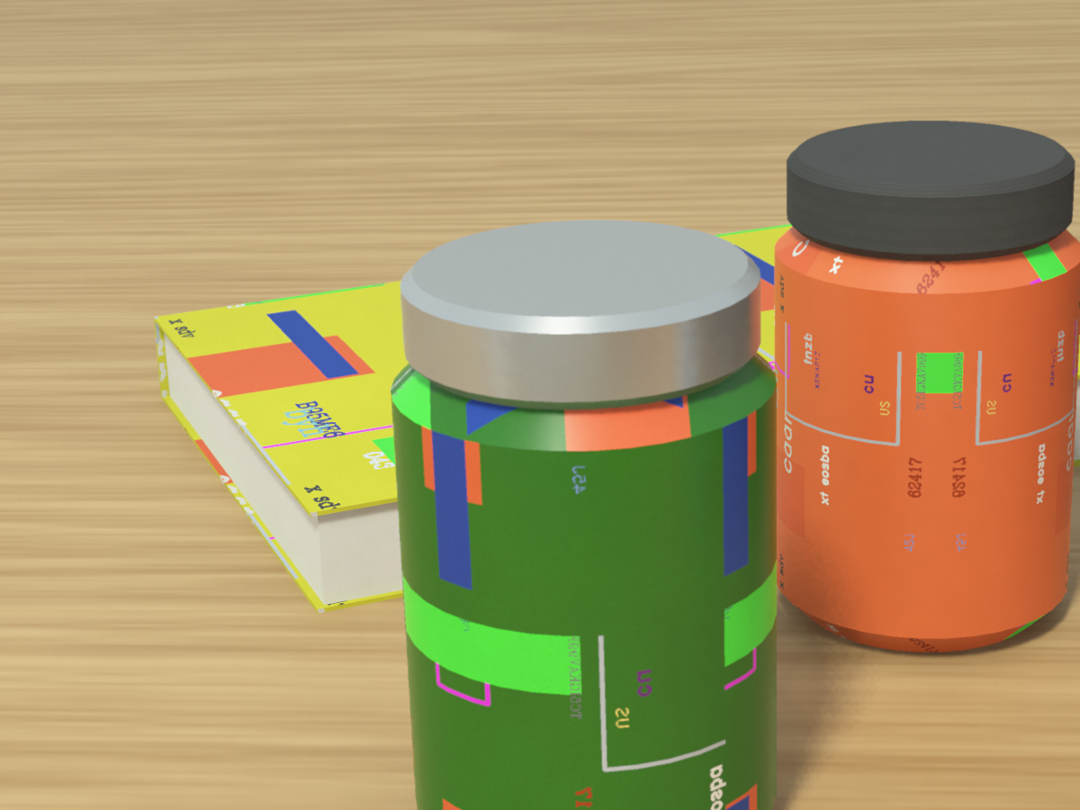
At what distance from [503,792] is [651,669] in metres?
0.033

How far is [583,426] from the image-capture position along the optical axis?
352 mm

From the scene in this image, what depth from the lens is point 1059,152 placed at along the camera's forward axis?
1.474 feet

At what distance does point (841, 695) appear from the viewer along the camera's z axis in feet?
1.472

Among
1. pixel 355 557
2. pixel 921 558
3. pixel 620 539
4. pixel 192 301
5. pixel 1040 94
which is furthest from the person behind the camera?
pixel 1040 94

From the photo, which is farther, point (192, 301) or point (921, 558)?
point (192, 301)

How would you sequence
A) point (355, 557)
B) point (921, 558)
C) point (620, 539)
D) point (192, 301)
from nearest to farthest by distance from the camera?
1. point (620, 539)
2. point (921, 558)
3. point (355, 557)
4. point (192, 301)

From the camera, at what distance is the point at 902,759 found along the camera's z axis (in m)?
0.424

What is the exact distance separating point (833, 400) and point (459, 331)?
4.66 inches

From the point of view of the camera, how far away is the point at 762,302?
610 mm

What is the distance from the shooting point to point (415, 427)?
36.5cm

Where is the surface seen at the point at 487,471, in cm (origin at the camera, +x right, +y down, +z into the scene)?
(-0.8, 1.0, 35.6)

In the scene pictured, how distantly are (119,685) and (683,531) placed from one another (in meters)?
0.155

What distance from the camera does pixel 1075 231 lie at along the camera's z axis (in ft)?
2.447

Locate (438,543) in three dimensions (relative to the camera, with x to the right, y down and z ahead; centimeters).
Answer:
(-1.6, 2.2, 36.8)

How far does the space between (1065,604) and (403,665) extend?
14.0cm

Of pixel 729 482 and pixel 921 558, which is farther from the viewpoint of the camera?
pixel 921 558

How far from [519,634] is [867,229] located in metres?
0.119

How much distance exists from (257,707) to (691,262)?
0.140m

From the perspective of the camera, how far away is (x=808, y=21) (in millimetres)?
1099

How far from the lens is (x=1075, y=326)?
17.78 inches

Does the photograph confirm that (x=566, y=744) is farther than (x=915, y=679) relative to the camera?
No

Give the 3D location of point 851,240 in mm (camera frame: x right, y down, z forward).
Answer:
(59, -31, 438)
